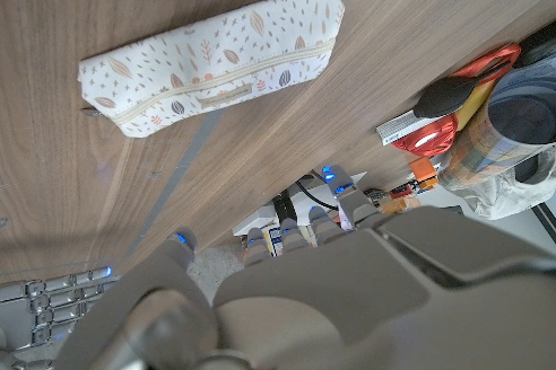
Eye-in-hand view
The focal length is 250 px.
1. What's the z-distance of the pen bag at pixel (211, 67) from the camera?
It's 0.199 meters away.
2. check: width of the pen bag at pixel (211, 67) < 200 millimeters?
Yes.
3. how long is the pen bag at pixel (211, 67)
close to 0.201 meters
